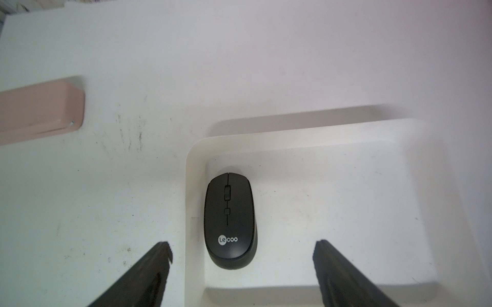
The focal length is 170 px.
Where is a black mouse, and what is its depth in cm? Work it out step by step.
Pixel: (229, 222)
Edge pixels: (204, 223), (255, 218)
Apparent size = √((255 - 204)² + (223 - 218)²) = 51 px
Actual size ≈ 5.6 cm
Depth = focal length · actual size / apparent size = 170 · 5.6 / 51 = 18.7 cm
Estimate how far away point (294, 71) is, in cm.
24.7
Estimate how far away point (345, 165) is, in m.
0.21
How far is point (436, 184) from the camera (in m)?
0.20
